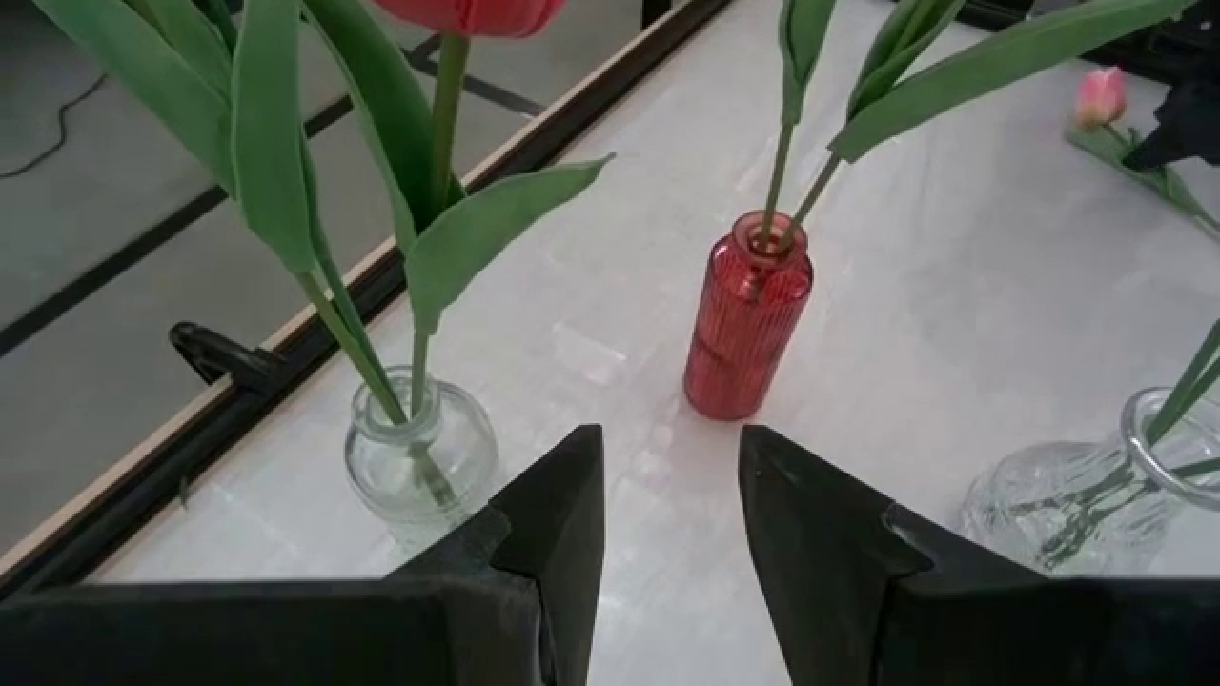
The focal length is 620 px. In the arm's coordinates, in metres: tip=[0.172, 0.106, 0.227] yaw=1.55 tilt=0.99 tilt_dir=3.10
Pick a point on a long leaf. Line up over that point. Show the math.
Long leaf: pixel (471, 231)
Where the gripper would land: (624, 681)
Gap right in the image: about -0.040 m
Gap up in the image: about 0.044 m
Image right, in the arm's axes = (cos(yaw), sin(yaw)) = (cos(1.55), sin(1.55)) = (0.021, 1.000)
Image up, in the arm's axes = (-sin(yaw), cos(yaw)) = (-1.000, 0.021)
Move = gap right * image right + gap up * image up = -0.040 * (0.021, 1.000) + 0.044 * (-1.000, 0.021) = (-0.045, -0.039) m
Target = tip + move = (0.172, 0.106) + (-0.045, -0.039) = (0.127, 0.067) m
Length of the move = sqrt((-0.045)^2 + (-0.039)^2) = 0.060 m
Lined up before moving (within 0.02 m)? 0.060 >= 0.02, so no
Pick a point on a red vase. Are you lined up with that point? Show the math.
Red vase: pixel (759, 275)
Where the gripper would land: (624, 681)
Gap right in the image: about 0.059 m
Gap up in the image: about 0.149 m
Image right, in the arm's axes = (cos(yaw), sin(yaw)) = (cos(1.55), sin(1.55)) = (0.021, 1.000)
Image up, in the arm's axes = (-sin(yaw), cos(yaw)) = (-1.000, 0.021)
Move = gap right * image right + gap up * image up = 0.059 * (0.021, 1.000) + 0.149 * (-1.000, 0.021) = (-0.148, 0.062) m
Target = tip + move = (0.172, 0.106) + (-0.148, 0.062) = (0.024, 0.168) m
Length of the move = sqrt((-0.148)^2 + 0.062^2) = 0.160 m
Lined up (within 0.02 m)? 0.160 >= 0.02, so no
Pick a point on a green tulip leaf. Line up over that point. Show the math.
Green tulip leaf: pixel (269, 151)
Where the gripper would land: (624, 681)
Gap right in the image: about -0.097 m
Gap up in the image: about 0.079 m
Image right, in the arm's axes = (cos(yaw), sin(yaw)) = (cos(1.55), sin(1.55)) = (0.021, 1.000)
Image up, in the arm's axes = (-sin(yaw), cos(yaw)) = (-1.000, 0.021)
Move = gap right * image right + gap up * image up = -0.097 * (0.021, 1.000) + 0.079 * (-1.000, 0.021) = (-0.081, -0.095) m
Target = tip + move = (0.172, 0.106) + (-0.081, -0.095) = (0.091, 0.011) m
Length of the move = sqrt((-0.081)^2 + (-0.095)^2) = 0.125 m
Lined up before moving (within 0.02 m)? 0.125 >= 0.02, so no
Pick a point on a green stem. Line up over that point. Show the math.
Green stem: pixel (454, 44)
Where the gripper would land: (624, 681)
Gap right in the image: about -0.037 m
Gap up in the image: about 0.045 m
Image right, in the arm's axes = (cos(yaw), sin(yaw)) = (cos(1.55), sin(1.55)) = (0.021, 1.000)
Image up, in the arm's axes = (-sin(yaw), cos(yaw)) = (-1.000, 0.021)
Move = gap right * image right + gap up * image up = -0.037 * (0.021, 1.000) + 0.045 * (-1.000, 0.021) = (-0.046, -0.036) m
Target = tip + move = (0.172, 0.106) + (-0.046, -0.036) = (0.126, 0.070) m
Length of the move = sqrt((-0.046)^2 + (-0.036)^2) = 0.058 m
Lined up before moving (within 0.02 m)? 0.058 >= 0.02, so no
